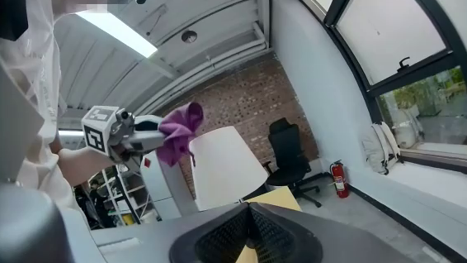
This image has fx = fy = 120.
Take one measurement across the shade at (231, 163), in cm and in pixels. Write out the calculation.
Physical size ≈ 16.3 cm
Endpoints: (193, 176), (254, 156)
Size in the image = √((254 − 193)² + (176 − 156)²) = 64 px
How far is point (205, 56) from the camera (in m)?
2.041
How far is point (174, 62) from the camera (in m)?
1.830
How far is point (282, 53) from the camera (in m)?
1.805
